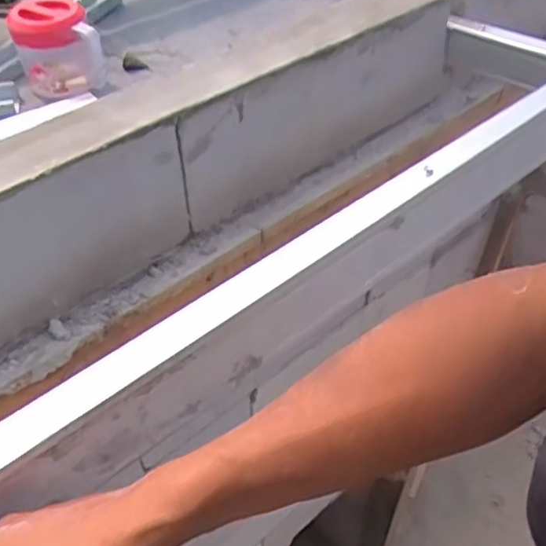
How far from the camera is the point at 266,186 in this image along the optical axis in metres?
0.966

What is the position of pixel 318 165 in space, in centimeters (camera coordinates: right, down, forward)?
(7.6, -17.9, 101.0)

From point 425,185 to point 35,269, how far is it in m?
0.452

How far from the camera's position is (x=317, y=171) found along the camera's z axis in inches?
38.68

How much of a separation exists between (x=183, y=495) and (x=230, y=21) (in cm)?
134.8

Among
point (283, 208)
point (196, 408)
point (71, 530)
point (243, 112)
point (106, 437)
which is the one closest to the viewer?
point (71, 530)

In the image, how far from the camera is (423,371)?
0.323 metres

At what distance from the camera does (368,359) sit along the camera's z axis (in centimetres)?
33.0

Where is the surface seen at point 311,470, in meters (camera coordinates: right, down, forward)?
(0.021, 0.107, 0.332)

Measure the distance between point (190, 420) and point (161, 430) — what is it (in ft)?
0.077

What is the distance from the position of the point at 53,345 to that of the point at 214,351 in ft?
1.250

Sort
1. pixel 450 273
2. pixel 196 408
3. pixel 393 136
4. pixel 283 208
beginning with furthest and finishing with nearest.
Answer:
pixel 450 273 → pixel 393 136 → pixel 283 208 → pixel 196 408

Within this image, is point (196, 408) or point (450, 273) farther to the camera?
point (450, 273)

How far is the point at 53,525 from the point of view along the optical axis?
1.093 ft

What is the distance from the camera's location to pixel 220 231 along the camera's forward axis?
904 millimetres

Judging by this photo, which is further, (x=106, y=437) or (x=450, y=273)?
(x=450, y=273)

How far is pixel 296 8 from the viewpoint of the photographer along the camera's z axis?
144.4 cm

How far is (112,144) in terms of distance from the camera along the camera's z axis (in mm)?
702

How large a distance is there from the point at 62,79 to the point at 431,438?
109.9cm

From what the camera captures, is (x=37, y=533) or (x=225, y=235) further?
(x=225, y=235)

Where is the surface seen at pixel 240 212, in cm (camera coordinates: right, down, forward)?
(-5.1, -9.4, 93.8)

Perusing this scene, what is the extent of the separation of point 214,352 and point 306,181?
0.571 metres

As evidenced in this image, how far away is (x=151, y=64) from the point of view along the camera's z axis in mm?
1341
